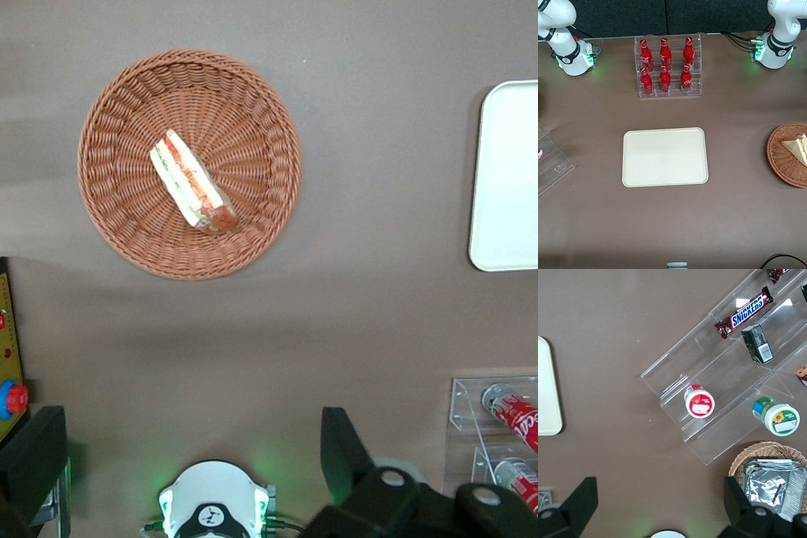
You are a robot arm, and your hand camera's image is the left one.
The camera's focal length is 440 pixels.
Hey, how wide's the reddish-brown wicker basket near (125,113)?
Approx. 29.2 cm
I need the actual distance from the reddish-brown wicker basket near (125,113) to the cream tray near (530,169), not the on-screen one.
Approx. 57.5 cm
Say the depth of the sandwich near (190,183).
Approx. 52.9 cm
